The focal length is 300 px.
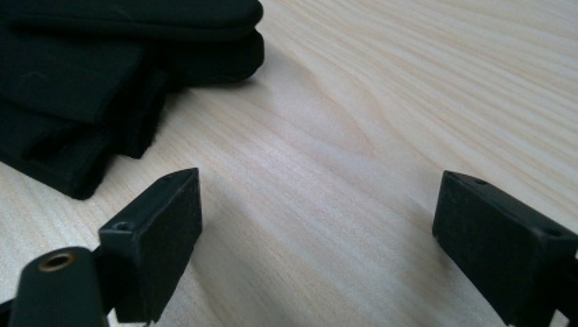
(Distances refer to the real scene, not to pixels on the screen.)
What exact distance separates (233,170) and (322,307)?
0.057 m

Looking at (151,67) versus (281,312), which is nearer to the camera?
(281,312)

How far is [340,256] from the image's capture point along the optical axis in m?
0.100

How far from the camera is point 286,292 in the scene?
95 millimetres

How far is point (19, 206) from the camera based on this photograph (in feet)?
0.351

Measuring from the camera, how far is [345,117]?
0.128 meters

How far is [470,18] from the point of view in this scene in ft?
0.524

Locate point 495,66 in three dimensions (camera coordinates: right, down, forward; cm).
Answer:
(10.1, -4.7, 14.3)

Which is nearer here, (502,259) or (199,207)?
(502,259)

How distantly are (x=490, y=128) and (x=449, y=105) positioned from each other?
0.019 m

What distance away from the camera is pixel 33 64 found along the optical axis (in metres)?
0.103

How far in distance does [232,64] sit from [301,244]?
78 millimetres

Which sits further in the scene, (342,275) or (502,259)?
(342,275)

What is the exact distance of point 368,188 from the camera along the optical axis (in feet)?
0.368

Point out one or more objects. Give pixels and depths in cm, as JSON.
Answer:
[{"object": "black glove", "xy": [83, 75], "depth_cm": 10.3}]

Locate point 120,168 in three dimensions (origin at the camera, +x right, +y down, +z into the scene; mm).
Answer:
(-65, 2, 115)

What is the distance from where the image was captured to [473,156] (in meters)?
0.119

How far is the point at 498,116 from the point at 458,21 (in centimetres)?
6.4
